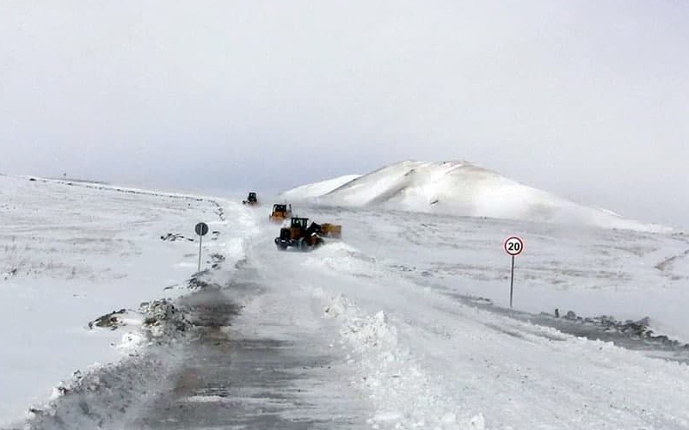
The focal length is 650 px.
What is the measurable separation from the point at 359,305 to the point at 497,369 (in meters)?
7.27

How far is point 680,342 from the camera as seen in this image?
1728 centimetres

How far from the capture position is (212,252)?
3496 cm

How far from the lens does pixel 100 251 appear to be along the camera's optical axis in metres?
31.4

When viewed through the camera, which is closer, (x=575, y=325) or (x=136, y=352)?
(x=136, y=352)

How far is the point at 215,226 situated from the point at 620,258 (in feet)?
103

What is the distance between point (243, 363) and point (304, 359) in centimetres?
110

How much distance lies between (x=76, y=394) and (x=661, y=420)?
6953 millimetres

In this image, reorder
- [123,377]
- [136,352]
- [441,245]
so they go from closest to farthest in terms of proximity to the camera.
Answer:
1. [123,377]
2. [136,352]
3. [441,245]

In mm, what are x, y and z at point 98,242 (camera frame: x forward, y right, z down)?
(35843, -13533, 1492)

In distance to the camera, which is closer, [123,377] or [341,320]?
[123,377]

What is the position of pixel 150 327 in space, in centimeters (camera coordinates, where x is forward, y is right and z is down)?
(1246, -371, 214)

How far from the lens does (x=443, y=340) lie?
44.0 ft

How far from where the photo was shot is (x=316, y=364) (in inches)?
437

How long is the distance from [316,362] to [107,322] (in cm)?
442

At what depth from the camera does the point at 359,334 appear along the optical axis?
43.7ft

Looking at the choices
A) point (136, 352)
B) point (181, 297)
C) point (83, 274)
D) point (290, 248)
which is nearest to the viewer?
point (136, 352)

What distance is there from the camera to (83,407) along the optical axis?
737 centimetres

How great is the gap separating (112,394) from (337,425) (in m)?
2.87

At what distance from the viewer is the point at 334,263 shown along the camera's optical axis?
1277 inches

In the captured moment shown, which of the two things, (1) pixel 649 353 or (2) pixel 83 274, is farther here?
(2) pixel 83 274

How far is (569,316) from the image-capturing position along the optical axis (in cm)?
2157

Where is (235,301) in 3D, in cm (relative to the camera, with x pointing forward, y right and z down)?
(1906, -319, 253)
